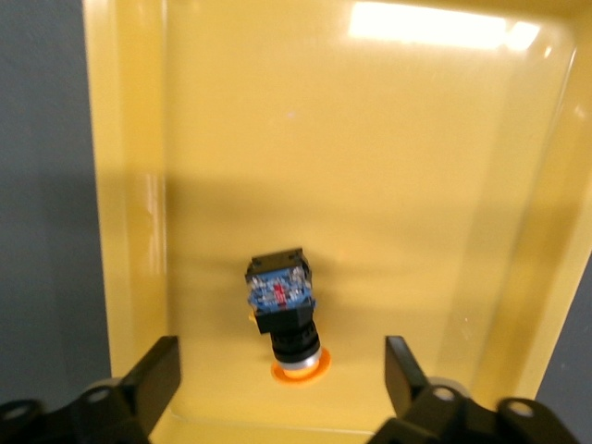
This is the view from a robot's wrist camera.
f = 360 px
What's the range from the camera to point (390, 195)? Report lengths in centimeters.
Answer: 21.3 cm.
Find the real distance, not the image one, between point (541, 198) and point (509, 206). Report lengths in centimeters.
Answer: 1.7 cm.
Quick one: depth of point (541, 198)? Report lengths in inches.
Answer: 8.2 in.
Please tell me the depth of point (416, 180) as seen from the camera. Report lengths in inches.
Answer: 8.3 in.
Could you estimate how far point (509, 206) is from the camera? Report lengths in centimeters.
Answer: 21.5 cm.
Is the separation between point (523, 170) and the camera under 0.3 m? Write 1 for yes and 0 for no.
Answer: 1
